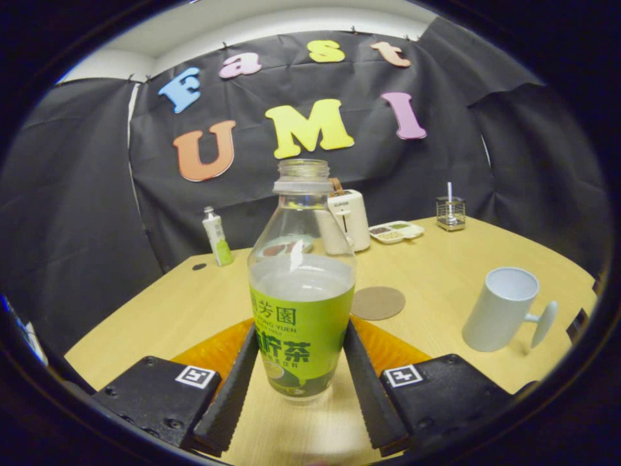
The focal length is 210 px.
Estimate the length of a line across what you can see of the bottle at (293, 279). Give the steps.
Actual span ≈ 5.4 cm
Edges: (249, 279), (354, 279)
Span in the image = 354 - 249 = 105 px
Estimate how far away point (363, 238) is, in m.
0.512
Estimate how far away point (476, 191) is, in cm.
74.0
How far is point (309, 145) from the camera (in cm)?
77.5
